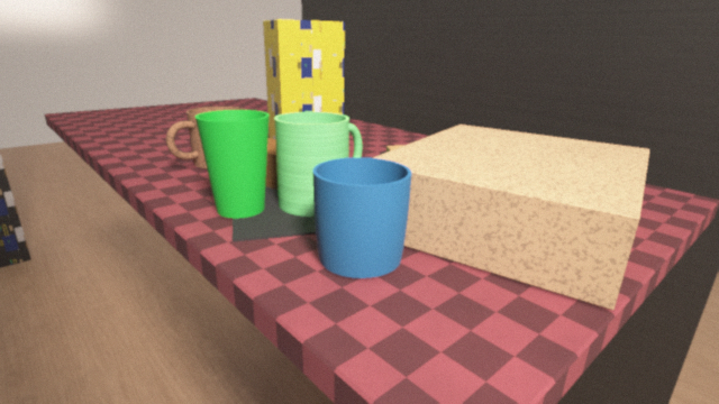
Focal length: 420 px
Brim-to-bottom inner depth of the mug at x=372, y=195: 7 cm
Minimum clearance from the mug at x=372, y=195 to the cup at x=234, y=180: 8 cm
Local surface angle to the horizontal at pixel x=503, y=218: 90 deg
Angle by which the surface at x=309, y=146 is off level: 90 deg
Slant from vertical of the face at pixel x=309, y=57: 0 deg
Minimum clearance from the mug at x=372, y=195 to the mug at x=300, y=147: 3 cm
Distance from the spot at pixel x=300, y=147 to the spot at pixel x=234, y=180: 7 cm
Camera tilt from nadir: 69 deg
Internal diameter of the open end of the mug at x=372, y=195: 7 cm
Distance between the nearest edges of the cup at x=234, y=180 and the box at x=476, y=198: 11 cm
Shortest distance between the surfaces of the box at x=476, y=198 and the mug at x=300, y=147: 5 cm
